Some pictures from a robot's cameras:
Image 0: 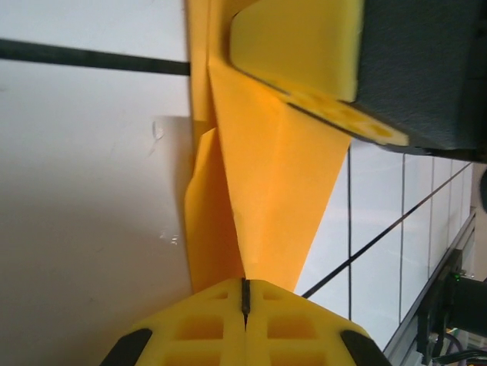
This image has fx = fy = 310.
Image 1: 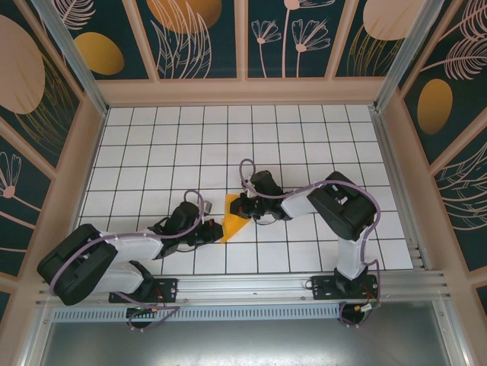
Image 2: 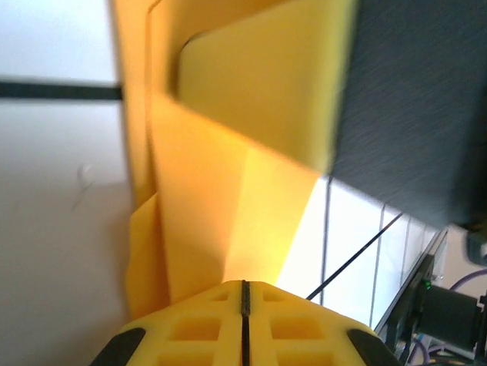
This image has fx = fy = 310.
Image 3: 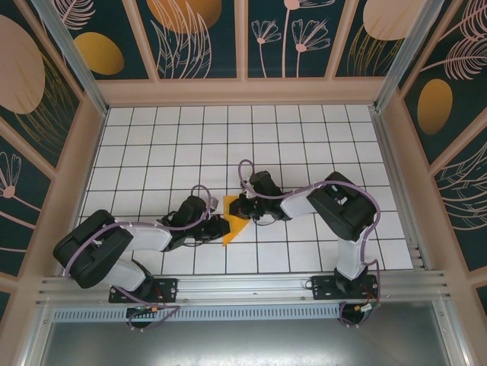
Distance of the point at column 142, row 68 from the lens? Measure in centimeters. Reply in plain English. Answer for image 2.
It's roughly 7.0 centimetres from the lens.
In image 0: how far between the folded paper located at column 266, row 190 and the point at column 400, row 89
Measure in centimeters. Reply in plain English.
I'd say 5.3 centimetres.
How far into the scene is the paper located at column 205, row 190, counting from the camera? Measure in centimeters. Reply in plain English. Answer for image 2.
It's 9.0 centimetres away.
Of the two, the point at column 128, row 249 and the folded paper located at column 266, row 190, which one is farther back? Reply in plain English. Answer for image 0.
My answer is the folded paper located at column 266, row 190.
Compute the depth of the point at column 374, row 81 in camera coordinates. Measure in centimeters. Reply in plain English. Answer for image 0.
Roughly 7.5 centimetres from the viewpoint.
